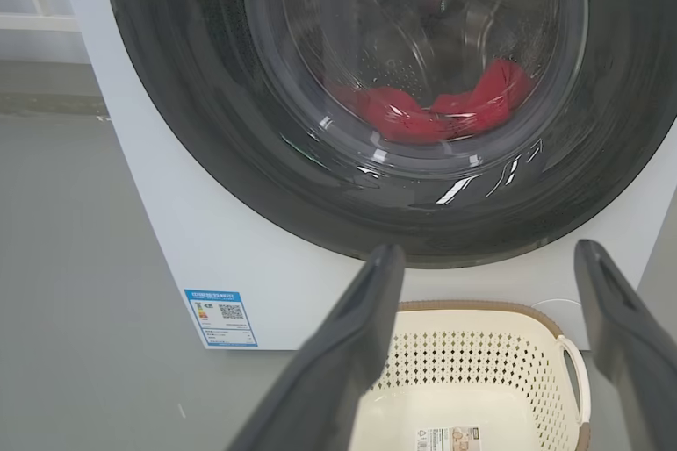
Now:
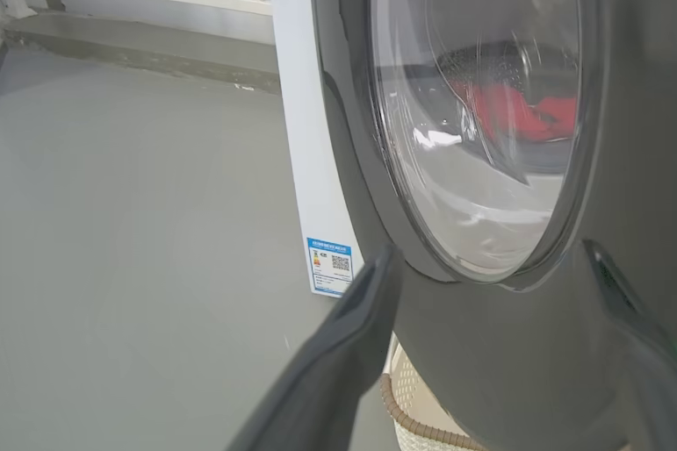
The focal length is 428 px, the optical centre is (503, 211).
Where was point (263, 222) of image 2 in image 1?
[142, 273]
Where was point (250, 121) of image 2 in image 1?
[120, 157]
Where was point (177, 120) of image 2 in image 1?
[29, 167]
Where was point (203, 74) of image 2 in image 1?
[57, 109]
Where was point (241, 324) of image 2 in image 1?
[123, 400]
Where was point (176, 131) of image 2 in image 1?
[27, 180]
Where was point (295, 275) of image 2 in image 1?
[185, 329]
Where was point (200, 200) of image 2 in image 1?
[62, 259]
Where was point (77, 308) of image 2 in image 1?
out of view
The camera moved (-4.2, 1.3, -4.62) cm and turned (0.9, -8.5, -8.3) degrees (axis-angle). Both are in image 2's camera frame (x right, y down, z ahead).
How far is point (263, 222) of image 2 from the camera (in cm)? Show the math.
Same point in image 1: (142, 273)
Lens distortion: too large to triangulate
Depth ≈ 85.5 cm
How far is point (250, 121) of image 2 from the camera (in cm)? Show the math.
Same point in image 1: (120, 157)
Lens distortion: too large to triangulate
Depth ≈ 120.1 cm
